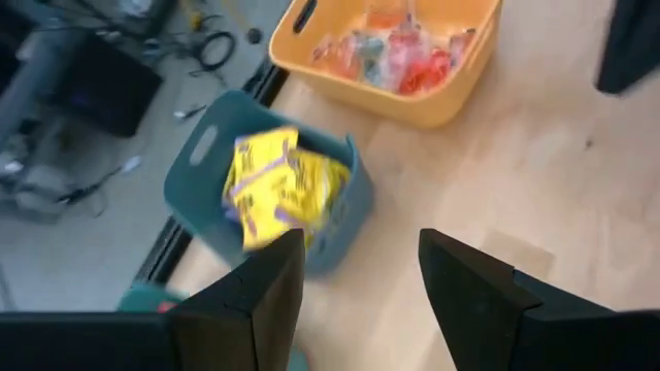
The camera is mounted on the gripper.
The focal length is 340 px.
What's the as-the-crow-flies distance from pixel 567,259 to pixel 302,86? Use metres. about 0.329 metres
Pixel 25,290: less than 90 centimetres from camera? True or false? false
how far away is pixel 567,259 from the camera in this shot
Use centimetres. about 24.3 centimetres
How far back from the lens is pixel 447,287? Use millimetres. about 85 millimetres
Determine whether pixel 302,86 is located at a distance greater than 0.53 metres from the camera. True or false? false
